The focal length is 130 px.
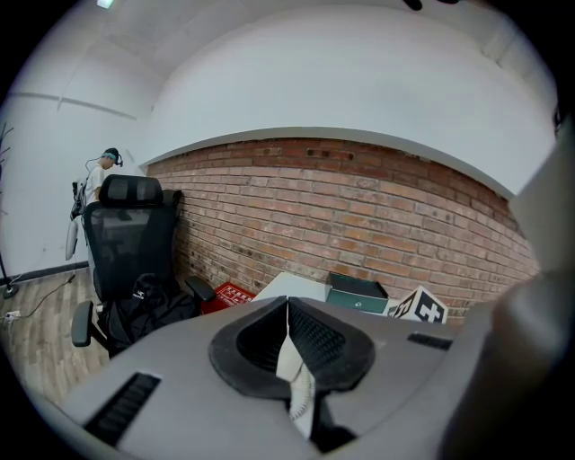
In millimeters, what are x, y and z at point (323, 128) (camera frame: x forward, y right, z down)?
(468, 149, -412)

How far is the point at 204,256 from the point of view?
949 millimetres

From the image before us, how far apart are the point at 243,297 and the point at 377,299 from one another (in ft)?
2.293

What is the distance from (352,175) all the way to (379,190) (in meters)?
0.139

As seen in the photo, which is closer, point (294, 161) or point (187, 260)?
point (294, 161)

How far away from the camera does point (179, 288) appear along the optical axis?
0.688m

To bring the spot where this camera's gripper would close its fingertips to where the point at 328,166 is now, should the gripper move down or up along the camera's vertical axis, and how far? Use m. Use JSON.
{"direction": "up", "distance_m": 0.353}

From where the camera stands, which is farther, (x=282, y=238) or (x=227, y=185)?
(x=227, y=185)

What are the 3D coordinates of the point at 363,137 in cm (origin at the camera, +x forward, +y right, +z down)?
(44.9, 31.2, -38.1)

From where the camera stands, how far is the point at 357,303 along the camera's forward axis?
448mm

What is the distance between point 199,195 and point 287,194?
0.715 metres

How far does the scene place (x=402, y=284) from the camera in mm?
512

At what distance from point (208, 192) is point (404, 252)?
122.5cm

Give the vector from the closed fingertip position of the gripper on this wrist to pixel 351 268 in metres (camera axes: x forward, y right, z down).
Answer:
(0.485, 0.298, 0.130)

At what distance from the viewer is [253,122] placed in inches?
21.75

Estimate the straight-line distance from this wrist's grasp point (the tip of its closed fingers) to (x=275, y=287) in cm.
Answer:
49.5

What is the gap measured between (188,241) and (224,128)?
3.032 ft

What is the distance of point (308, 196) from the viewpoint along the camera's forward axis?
0.641 m

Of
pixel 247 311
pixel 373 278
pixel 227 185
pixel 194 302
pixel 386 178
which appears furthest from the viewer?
pixel 227 185

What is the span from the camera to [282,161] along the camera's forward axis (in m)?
0.672

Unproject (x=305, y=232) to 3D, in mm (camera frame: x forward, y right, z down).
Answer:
(660, 92, 13)

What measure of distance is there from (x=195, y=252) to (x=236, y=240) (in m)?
0.492

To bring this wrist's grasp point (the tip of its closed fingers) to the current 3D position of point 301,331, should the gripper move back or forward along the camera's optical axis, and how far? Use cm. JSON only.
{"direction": "back", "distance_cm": 2.3}

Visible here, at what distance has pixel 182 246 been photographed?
1.060 metres

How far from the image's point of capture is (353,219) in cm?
57.8

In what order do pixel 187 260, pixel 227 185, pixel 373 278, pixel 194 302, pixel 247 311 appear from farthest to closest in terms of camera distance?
pixel 187 260 → pixel 227 185 → pixel 194 302 → pixel 373 278 → pixel 247 311

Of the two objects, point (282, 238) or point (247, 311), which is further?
point (282, 238)
